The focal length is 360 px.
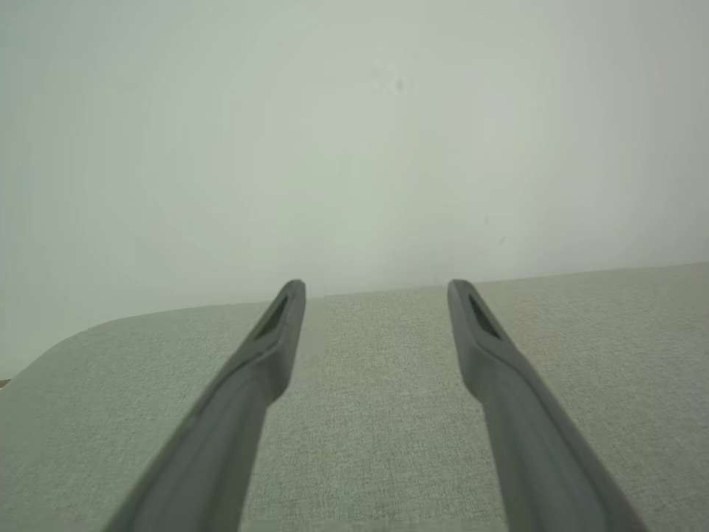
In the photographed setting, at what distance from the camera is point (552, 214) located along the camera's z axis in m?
0.550

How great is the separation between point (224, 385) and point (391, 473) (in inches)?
6.91

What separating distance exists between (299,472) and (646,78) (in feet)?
2.150

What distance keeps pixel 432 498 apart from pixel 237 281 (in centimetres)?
45.0

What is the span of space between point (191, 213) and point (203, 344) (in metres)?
0.251

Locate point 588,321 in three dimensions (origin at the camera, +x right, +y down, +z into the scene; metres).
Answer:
(0.223, 0.054, 0.331)

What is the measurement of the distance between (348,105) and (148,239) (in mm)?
354

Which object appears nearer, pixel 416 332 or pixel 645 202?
pixel 416 332

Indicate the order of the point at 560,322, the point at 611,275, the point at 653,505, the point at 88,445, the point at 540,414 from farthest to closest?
the point at 611,275 > the point at 560,322 > the point at 88,445 > the point at 653,505 > the point at 540,414

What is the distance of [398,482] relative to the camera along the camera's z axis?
8.05 inches

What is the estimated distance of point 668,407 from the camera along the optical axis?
231mm

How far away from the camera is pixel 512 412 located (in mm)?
67

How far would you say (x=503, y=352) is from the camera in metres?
0.076

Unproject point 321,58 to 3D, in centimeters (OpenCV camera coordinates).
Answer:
(-4.3, -27.4, 46.6)

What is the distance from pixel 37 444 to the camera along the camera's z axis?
10.22 inches

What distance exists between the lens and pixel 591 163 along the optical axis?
523mm

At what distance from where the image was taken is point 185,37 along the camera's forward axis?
452 mm

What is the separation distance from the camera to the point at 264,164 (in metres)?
0.511

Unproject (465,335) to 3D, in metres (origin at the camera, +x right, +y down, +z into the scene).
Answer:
(0.027, 0.017, 0.086)

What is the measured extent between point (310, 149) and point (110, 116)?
0.270m

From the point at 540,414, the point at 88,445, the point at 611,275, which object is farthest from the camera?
the point at 611,275

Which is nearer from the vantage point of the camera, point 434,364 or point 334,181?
point 434,364

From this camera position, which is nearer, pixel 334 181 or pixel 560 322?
pixel 560 322
